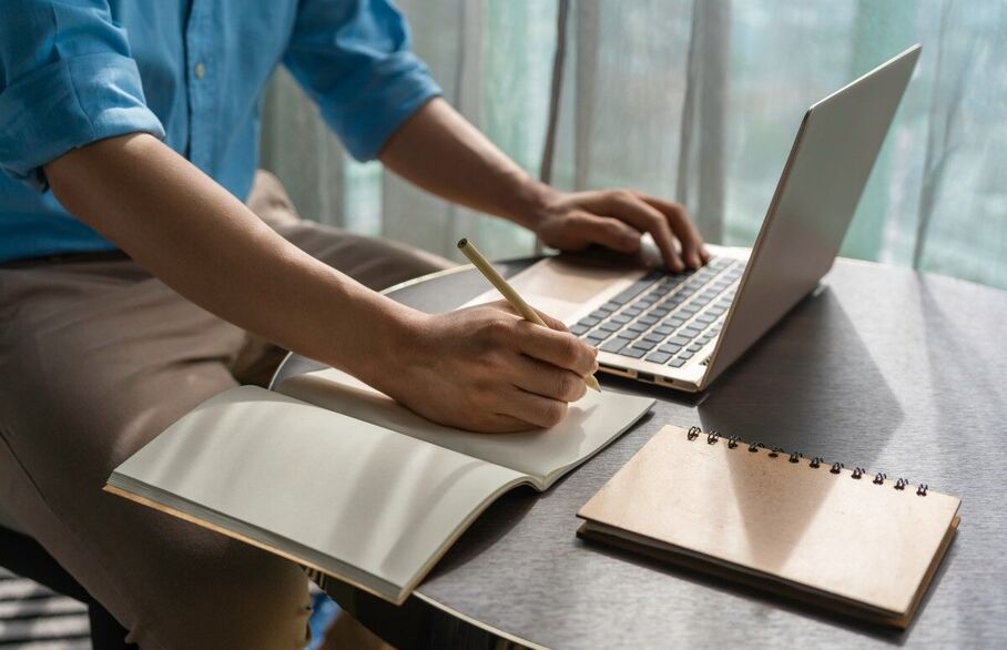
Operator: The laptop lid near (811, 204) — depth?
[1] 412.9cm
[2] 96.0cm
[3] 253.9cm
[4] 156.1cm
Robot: [2] 96.0cm
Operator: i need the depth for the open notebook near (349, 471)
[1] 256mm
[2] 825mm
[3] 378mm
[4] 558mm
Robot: [2] 825mm
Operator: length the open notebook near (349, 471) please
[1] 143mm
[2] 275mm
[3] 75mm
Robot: [2] 275mm
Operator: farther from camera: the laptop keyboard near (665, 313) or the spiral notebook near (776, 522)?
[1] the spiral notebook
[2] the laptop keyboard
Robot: [2] the laptop keyboard
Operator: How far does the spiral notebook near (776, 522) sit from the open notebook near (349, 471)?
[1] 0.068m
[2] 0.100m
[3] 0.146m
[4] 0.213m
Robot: [4] 0.213m
